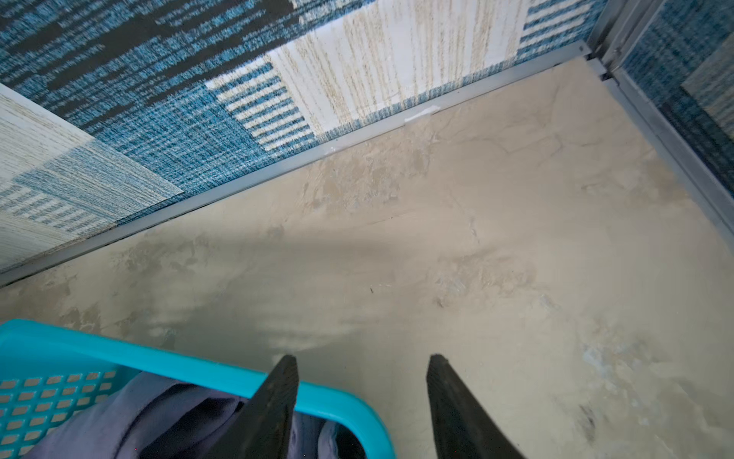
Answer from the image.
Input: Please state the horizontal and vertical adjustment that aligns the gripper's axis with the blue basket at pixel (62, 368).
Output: 0.274 m to the left, 0.124 m down
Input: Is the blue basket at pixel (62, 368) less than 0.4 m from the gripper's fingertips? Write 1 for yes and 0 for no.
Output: 1
